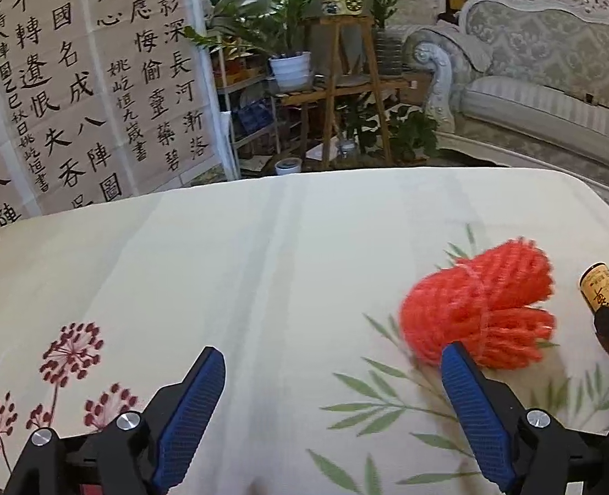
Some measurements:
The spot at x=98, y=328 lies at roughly 18.9 cm from the camera.
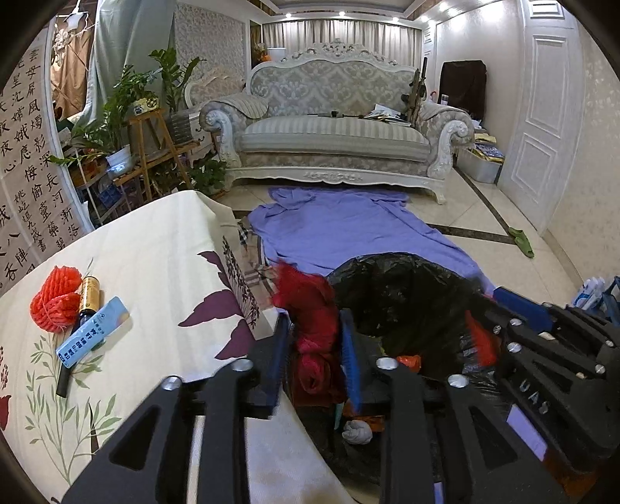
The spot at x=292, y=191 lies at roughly 157.1 cm from the camera.
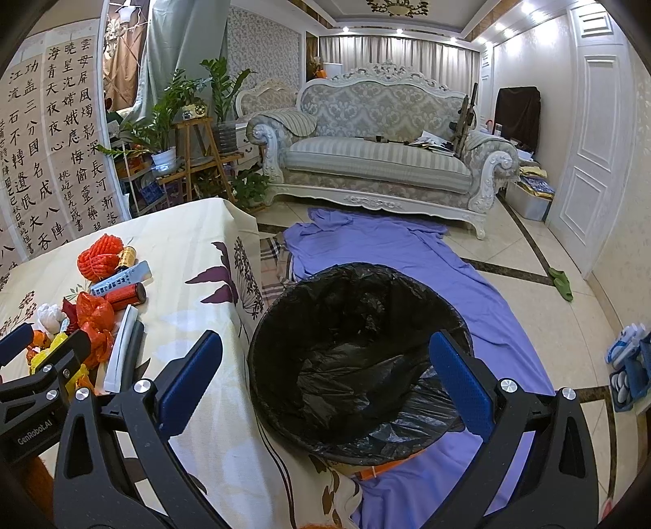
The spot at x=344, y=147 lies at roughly 150.0 cm from the camera.
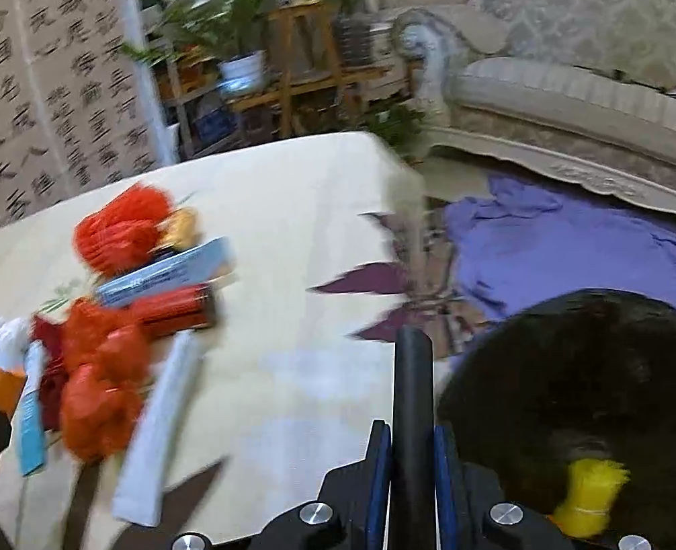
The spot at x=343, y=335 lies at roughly 20.0 cm from the camera.
